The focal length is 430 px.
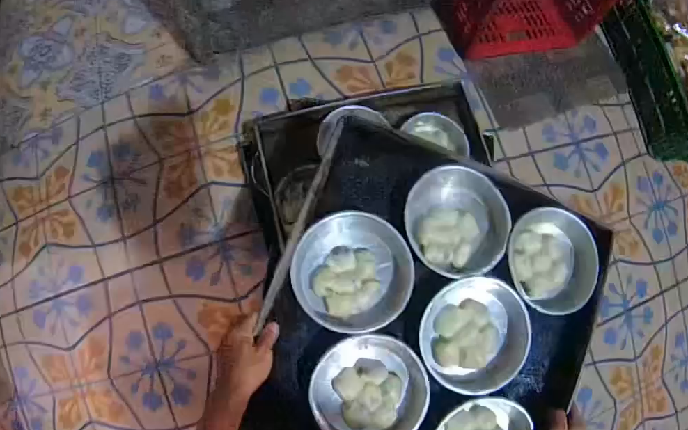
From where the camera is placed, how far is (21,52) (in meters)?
1.05

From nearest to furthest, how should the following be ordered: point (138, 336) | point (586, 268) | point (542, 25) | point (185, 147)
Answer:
point (586, 268), point (138, 336), point (185, 147), point (542, 25)

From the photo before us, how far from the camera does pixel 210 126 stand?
103.3 cm

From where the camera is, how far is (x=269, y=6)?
3.168 feet

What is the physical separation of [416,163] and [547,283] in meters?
0.28

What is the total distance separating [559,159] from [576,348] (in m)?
0.68

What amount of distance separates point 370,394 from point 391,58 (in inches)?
33.92

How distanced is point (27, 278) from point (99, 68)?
63.2cm

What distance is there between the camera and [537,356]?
564 mm

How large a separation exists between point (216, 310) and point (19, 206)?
0.67m

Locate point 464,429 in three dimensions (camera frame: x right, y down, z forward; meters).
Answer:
(0.168, 0.287, 0.515)

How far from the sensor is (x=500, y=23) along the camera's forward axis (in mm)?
1107

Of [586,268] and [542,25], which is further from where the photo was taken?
[542,25]

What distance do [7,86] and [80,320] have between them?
0.83 m

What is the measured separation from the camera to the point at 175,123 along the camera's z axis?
1.03 m

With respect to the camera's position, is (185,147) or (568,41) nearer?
(185,147)

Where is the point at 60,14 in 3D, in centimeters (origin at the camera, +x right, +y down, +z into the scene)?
(-92.1, -70.5, 108.2)

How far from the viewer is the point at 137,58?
41.71 inches

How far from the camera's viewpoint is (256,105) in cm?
105.5

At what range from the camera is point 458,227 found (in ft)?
1.98

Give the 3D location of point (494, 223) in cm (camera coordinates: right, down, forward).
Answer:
(22.1, 0.9, 60.3)

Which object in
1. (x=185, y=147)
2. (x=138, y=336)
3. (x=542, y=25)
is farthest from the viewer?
(x=542, y=25)

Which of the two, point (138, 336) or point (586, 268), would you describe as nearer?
point (586, 268)
